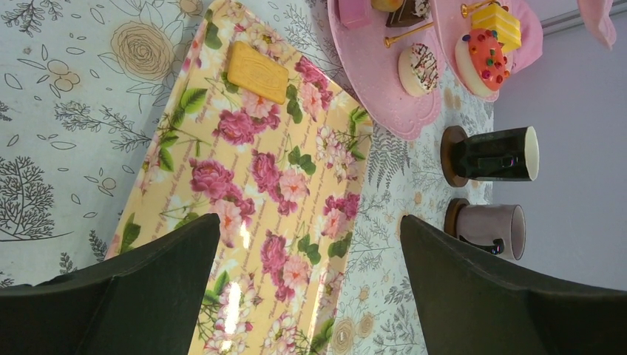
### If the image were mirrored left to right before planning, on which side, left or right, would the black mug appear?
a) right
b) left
b)

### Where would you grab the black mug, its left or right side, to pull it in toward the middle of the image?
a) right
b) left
b)

